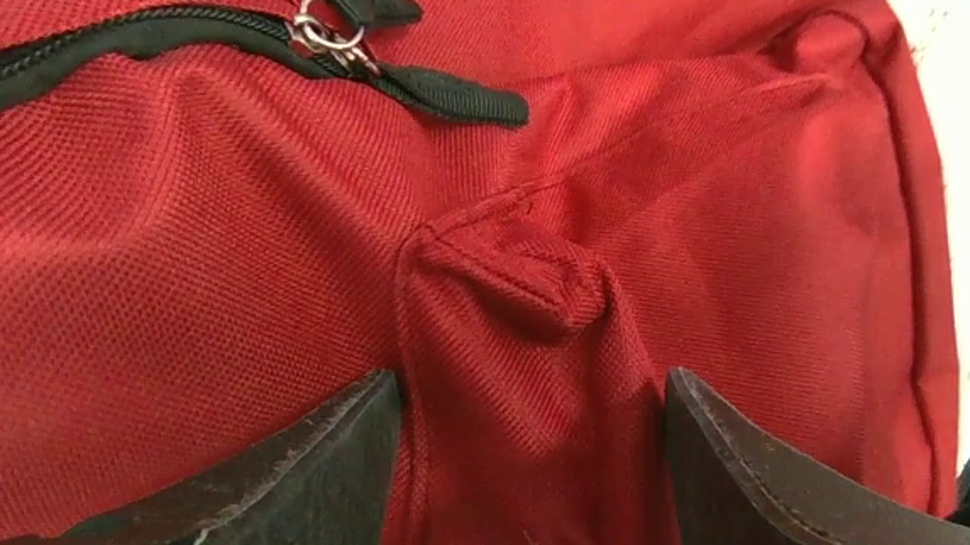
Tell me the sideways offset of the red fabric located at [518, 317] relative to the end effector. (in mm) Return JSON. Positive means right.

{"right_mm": -2}

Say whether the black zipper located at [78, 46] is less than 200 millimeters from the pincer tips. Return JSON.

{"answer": true}

